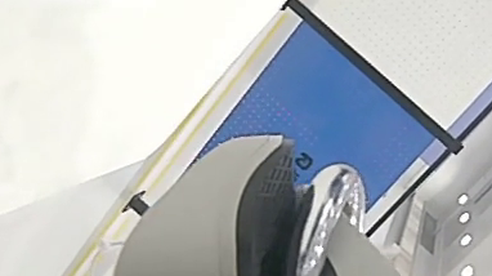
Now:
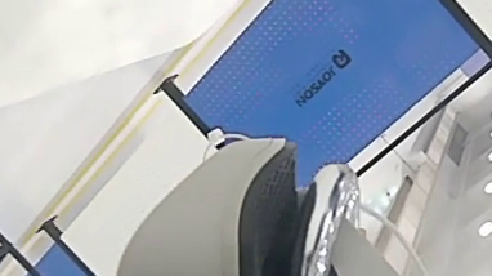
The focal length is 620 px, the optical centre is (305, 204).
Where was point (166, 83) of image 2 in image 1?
[134, 199]
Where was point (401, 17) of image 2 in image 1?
[357, 116]
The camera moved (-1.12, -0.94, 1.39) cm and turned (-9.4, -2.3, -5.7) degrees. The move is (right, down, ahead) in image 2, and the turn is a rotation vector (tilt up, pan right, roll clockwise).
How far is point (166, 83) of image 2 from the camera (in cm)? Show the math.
Same point in image 1: (134, 199)
Lens distortion: small
Without the rotation = (134, 199) rotated by (9.4, 2.3, 5.7) degrees = (164, 81)
Disparity in x = 164 − 166 = -2 px, too small to triangulate
Depth by eye ≈ 370.2 cm
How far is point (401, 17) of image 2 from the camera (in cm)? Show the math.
Same point in image 1: (357, 116)
Lens distortion: small
Without the rotation = (357, 116) rotated by (9.4, 2.3, 5.7) degrees = (399, 15)
Disparity in x = 399 − 401 = -2 px, too small to triangulate
Depth by eye ≈ 303.8 cm
